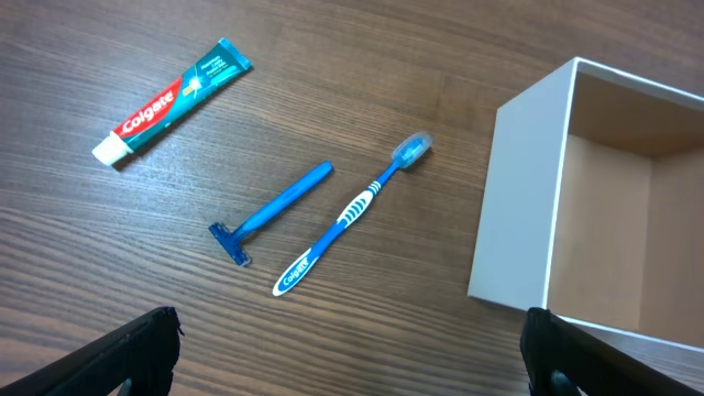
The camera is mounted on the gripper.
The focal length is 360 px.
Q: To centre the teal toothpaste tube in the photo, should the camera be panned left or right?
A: Left
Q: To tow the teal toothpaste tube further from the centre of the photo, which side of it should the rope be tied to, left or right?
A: Left
